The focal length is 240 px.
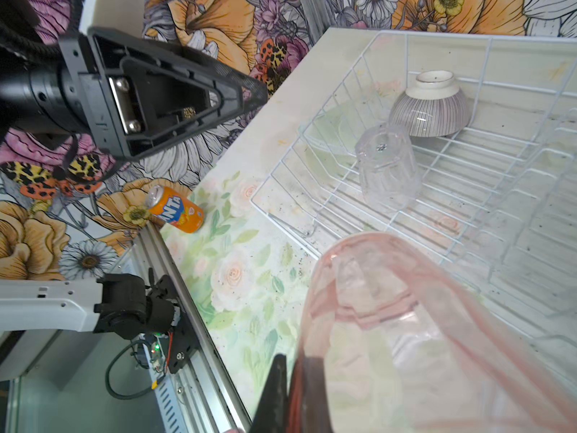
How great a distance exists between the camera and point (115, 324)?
0.368 metres

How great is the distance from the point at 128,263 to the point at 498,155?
816 millimetres

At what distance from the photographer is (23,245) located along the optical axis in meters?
0.556

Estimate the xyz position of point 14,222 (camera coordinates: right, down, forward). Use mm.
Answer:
(-586, 12, 530)

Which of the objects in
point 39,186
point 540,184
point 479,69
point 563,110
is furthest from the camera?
point 39,186

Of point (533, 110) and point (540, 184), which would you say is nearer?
point (540, 184)

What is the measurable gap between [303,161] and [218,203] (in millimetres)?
227

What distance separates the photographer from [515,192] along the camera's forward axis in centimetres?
31.0

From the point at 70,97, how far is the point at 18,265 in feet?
2.070

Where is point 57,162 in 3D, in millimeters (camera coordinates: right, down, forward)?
(-488, -106, 530)

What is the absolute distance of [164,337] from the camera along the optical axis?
0.471 m

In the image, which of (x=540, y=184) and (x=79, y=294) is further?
(x=79, y=294)

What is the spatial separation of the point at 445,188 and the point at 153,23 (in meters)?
0.633

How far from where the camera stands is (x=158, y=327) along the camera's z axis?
1.458 feet

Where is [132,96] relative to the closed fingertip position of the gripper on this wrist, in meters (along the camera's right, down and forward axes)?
(-0.096, -0.124, 0.062)

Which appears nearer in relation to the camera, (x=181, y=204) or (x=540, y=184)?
(x=540, y=184)

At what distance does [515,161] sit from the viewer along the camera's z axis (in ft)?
1.060

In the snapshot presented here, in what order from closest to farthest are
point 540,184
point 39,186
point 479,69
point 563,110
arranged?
point 540,184 → point 563,110 → point 479,69 → point 39,186

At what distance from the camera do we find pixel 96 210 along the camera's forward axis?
2.005 feet

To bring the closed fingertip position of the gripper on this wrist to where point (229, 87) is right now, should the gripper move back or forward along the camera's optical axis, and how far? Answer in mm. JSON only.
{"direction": "forward", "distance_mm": 59}

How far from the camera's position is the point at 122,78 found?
0.146 m

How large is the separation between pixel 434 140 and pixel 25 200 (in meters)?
0.807

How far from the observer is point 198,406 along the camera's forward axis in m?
0.388

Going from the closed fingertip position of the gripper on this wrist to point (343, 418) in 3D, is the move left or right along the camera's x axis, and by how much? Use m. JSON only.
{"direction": "right", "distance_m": 0.038}

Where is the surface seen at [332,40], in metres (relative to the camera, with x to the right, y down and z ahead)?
(0.117, -0.429, 0.655)

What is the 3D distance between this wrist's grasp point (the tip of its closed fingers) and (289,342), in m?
0.299

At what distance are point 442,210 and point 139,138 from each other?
365mm
